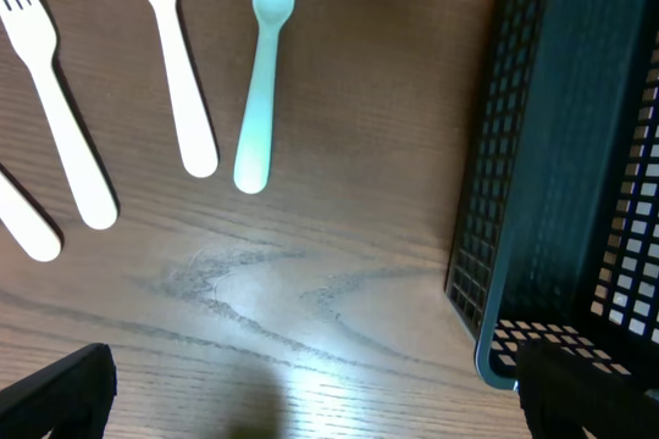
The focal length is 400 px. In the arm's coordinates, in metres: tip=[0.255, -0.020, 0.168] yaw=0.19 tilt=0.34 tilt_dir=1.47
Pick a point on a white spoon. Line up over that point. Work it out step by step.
White spoon: at (27, 226)
Where the gripper would land: (299, 234)
Offset right in the picture ~ -0.177 m
Offset up in the picture ~ 0.007 m
Picture right, in the arm's axes = (cos(yaw), sin(yaw)) = (cos(0.19), sin(0.19)) = (0.982, 0.189)
Picture up, in the arm's axes = (-sin(yaw), cos(yaw)) = (-0.189, 0.982)
Move = offset right * picture right + offset up * picture up = -0.177 * (0.982, 0.189) + 0.007 * (-0.189, 0.982) = (-0.175, -0.027) m
Goal = tip + move = (0.255, -0.020) + (-0.175, -0.027) = (0.080, -0.047) m
Length of the move = sqrt((-0.175)**2 + (-0.027)**2) = 0.177 m
Lined up before the move (within 0.02 m)? 0.177 >= 0.02, so no
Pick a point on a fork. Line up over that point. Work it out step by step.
Fork: at (27, 22)
Where the gripper would land: (299, 234)
Offset right in the picture ~ -0.164 m
Offset up in the picture ~ 0.130 m
Picture right, in the arm's axes = (cos(yaw), sin(yaw)) = (cos(0.19), sin(0.19)) = (0.982, 0.189)
Picture up, in the arm's axes = (-sin(yaw), cos(yaw)) = (-0.189, 0.982)
Move = offset right * picture right + offset up * picture up = -0.164 * (0.982, 0.189) + 0.130 * (-0.189, 0.982) = (-0.186, 0.097) m
Goal = tip + move = (0.255, -0.020) + (-0.186, 0.097) = (0.069, 0.077) m
Length of the move = sqrt((-0.186)**2 + 0.097**2) = 0.210 m
Lined up before the move (within 0.02 m)? 0.210 >= 0.02, so no
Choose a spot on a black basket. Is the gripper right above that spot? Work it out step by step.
Black basket: at (583, 250)
Where the gripper would land: (299, 234)
Offset right in the picture ~ 0.209 m
Offset up in the picture ~ -0.012 m
Picture right, in the arm's axes = (cos(yaw), sin(yaw)) = (cos(0.19), sin(0.19)) = (0.982, 0.189)
Picture up, in the arm's axes = (-sin(yaw), cos(yaw)) = (-0.189, 0.982)
Move = offset right * picture right + offset up * picture up = 0.209 * (0.982, 0.189) + (-0.012) * (-0.189, 0.982) = (0.208, 0.028) m
Goal = tip + move = (0.255, -0.020) + (0.208, 0.028) = (0.463, 0.008) m
Length of the move = sqrt(0.208**2 + 0.028**2) = 0.210 m
Lined up (within 0.02 m)? 0.210 >= 0.02, so no
